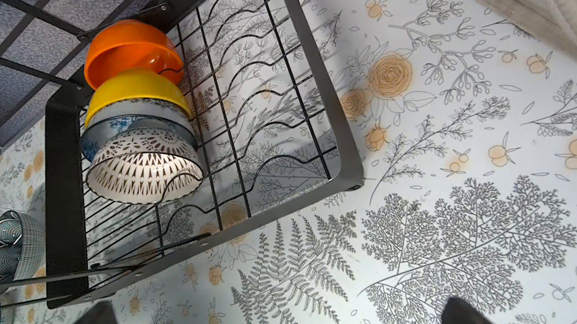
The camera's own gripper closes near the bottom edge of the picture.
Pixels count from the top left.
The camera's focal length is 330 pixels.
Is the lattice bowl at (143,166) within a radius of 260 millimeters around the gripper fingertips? No
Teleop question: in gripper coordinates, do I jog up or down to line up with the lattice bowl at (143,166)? Down
